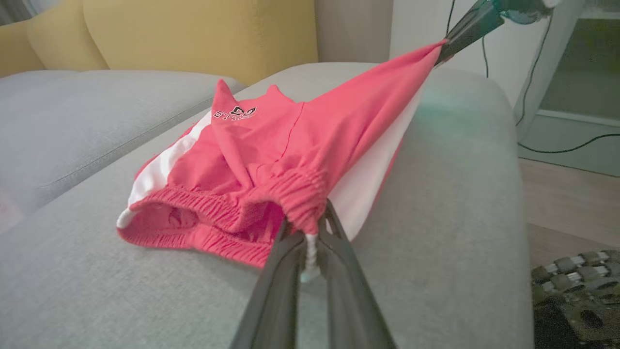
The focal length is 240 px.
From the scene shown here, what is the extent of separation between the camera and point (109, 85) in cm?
70.9

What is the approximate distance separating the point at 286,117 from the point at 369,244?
0.184 meters

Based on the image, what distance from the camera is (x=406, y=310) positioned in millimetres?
147

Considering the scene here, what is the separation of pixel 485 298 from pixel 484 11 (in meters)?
0.258

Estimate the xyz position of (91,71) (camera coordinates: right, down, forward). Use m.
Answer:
(-0.977, -0.512, 1.012)

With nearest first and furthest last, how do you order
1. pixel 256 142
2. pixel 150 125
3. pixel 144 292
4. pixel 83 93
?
pixel 144 292 < pixel 256 142 < pixel 150 125 < pixel 83 93

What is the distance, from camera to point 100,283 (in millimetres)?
165

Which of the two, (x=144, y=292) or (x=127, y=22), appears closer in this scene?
(x=144, y=292)

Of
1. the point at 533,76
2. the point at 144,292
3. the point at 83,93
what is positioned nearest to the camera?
the point at 144,292

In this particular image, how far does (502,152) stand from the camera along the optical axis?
26.8cm

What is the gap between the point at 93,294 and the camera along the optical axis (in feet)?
0.520

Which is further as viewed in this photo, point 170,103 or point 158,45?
point 158,45

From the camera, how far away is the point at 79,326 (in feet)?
0.470

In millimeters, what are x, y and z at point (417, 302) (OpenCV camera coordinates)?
(69, 75, 151)

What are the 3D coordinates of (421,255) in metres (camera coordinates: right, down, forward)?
(0.083, 0.051, 0.174)

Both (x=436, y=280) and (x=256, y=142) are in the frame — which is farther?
(x=256, y=142)

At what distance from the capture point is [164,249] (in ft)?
0.595

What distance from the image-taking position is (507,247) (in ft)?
0.594

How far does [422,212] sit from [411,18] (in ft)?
3.338

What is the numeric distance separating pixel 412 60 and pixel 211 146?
242 millimetres

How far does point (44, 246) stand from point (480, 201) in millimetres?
398

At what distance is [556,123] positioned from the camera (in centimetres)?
80.2

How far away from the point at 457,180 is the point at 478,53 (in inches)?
35.29
